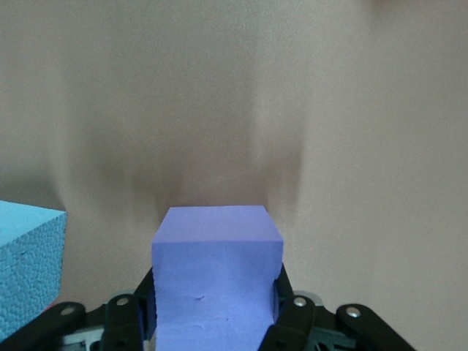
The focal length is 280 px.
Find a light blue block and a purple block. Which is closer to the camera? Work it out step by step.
Light blue block: at (31, 230), depth ≈ 15.0 cm
Purple block: at (218, 255), depth ≈ 12.7 cm
Compare the depths: 12.7 < 15.0
Closer to the camera: purple block
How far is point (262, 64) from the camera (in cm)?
17.0
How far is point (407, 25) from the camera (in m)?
0.169
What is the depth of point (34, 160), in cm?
17.4
